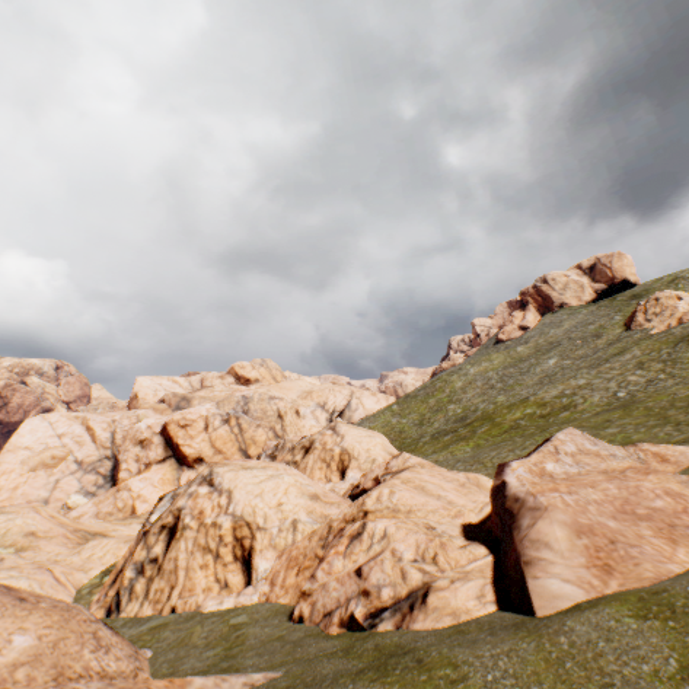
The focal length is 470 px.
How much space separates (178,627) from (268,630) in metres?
5.06

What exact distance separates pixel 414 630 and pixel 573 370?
6475 cm

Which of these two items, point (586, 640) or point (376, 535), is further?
point (376, 535)

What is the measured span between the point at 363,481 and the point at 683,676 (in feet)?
78.0

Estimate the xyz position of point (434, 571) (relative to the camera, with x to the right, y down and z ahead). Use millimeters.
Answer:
(2272, 5632, 12242)

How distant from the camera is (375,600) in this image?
12.1 metres

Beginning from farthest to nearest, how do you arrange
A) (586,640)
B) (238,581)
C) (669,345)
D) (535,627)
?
1. (669,345)
2. (238,581)
3. (535,627)
4. (586,640)

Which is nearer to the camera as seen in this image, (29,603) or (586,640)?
(586,640)

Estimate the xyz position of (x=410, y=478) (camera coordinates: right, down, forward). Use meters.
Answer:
(2.91, 5.84, 21.22)

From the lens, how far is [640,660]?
5.67m

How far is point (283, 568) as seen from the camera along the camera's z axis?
18.7 m

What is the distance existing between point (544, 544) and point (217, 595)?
1492cm

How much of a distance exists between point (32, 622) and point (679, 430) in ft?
97.9

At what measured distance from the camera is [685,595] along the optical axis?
658cm

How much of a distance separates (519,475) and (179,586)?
615 inches

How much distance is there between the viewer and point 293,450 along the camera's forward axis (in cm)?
4083

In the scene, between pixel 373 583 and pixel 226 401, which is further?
pixel 226 401

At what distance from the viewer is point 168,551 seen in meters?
23.0

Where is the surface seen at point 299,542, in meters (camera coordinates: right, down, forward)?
(-1.78, 7.78, 19.40)

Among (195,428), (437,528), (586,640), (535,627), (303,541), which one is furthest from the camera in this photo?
(195,428)

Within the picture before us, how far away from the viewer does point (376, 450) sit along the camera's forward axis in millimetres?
37119

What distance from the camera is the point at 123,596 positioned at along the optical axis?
2308 centimetres

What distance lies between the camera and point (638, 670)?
18.2ft
